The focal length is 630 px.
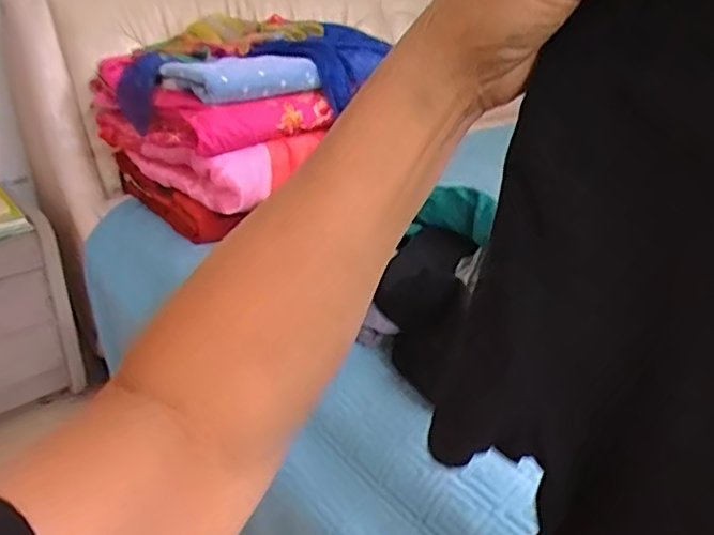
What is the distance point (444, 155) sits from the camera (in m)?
0.305

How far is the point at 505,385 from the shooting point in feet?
1.076

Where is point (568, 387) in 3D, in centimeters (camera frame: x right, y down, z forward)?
(11.0, 6.2, 32.5)

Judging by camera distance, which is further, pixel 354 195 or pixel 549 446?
pixel 549 446

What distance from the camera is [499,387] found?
330 mm

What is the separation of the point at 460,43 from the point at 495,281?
113 millimetres

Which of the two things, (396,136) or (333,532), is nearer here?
(396,136)

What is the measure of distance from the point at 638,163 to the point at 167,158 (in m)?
1.005

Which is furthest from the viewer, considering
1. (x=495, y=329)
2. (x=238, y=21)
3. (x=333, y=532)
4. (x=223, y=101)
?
(x=238, y=21)

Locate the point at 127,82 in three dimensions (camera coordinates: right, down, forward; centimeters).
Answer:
(-41.7, -33.6, 113.8)

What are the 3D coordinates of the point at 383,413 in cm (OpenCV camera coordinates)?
(3.1, 17.1, 73.4)

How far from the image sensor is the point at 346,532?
2.257ft

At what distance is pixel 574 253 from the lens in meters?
0.302

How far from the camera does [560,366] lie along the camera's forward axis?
0.321m

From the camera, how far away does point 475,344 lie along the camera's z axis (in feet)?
1.071

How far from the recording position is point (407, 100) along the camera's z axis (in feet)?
0.924

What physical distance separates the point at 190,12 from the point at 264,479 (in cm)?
154.8

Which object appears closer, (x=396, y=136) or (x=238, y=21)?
(x=396, y=136)

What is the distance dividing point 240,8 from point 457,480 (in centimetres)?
127.4

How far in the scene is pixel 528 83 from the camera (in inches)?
11.60

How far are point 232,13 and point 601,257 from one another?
138.3 centimetres

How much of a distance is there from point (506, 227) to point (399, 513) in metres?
0.467

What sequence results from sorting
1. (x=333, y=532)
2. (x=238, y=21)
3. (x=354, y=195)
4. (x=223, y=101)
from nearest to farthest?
1. (x=354, y=195)
2. (x=333, y=532)
3. (x=223, y=101)
4. (x=238, y=21)
